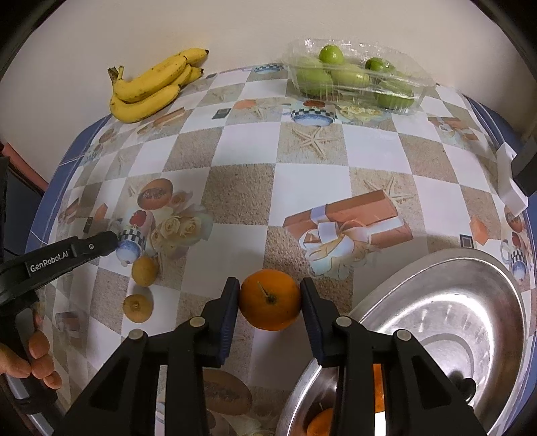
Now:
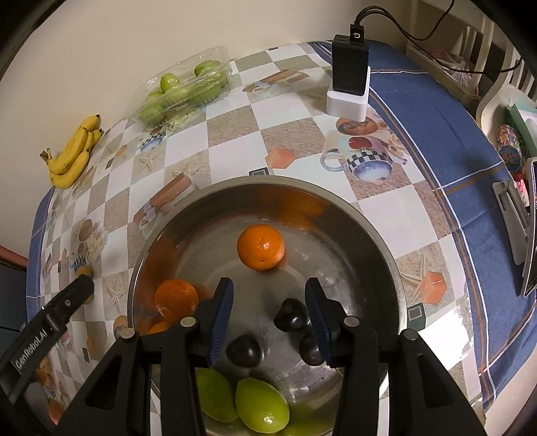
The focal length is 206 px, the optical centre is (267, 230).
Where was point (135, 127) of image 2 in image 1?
[268, 84]
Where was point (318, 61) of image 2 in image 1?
[477, 124]
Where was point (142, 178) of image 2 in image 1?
[305, 163]
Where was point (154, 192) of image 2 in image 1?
[333, 197]
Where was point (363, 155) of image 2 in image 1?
[517, 253]
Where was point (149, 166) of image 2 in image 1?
[317, 150]
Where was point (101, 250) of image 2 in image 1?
[189, 243]
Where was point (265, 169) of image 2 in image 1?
[471, 239]
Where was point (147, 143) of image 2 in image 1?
[303, 114]
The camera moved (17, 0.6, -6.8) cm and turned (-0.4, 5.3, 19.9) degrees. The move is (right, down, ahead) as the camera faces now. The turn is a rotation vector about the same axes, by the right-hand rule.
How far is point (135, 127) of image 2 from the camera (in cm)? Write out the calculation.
Same point in image 1: (268, 84)
Lens distortion: too large to triangulate
Depth by eye ~ 31.1 cm
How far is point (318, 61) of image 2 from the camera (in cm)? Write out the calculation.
Same point in image 1: (477, 124)
Lens distortion: too large to triangulate
Depth by eye ~ 26.1 cm
